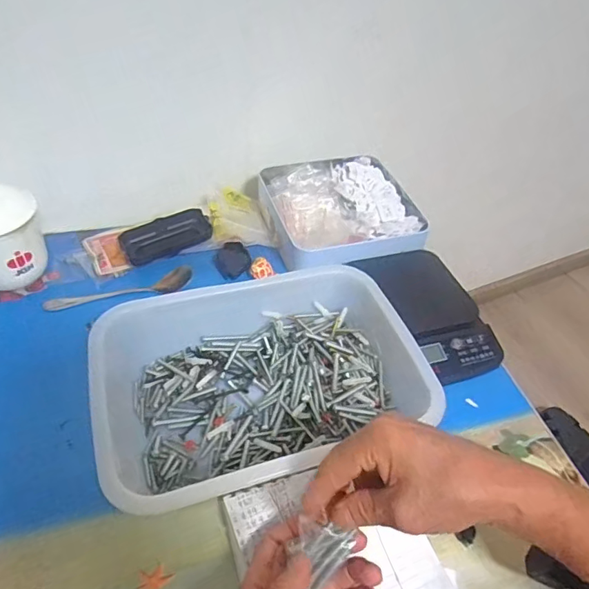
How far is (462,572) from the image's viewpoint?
392 millimetres

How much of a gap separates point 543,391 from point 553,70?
84.6 cm

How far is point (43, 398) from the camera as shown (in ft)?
1.550

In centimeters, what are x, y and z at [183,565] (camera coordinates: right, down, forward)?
(-8.6, 21.0, 38.1)

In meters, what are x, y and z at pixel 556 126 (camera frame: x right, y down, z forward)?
(0.717, -0.459, 1.346)

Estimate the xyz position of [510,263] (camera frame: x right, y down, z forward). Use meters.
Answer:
(0.626, -0.089, 1.425)

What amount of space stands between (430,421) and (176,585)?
9.35 inches

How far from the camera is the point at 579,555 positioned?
301 mm

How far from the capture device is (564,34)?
1279 mm

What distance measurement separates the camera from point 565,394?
1.155 meters

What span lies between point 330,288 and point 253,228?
185 millimetres

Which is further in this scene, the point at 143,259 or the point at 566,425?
the point at 566,425

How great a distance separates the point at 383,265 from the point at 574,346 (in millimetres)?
909

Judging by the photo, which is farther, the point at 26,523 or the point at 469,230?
the point at 469,230

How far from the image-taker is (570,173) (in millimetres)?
1372

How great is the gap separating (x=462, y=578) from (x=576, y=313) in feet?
3.759

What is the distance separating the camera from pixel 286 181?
68.7 centimetres

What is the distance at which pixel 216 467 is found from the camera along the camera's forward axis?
1.413 ft

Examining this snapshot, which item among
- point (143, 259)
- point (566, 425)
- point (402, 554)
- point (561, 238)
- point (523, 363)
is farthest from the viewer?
point (561, 238)

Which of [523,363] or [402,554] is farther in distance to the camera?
[523,363]

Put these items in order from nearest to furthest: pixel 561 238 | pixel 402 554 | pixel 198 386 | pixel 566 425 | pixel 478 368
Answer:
pixel 402 554
pixel 198 386
pixel 478 368
pixel 566 425
pixel 561 238

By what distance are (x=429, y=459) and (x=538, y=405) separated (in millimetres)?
993

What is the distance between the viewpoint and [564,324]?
1.312m
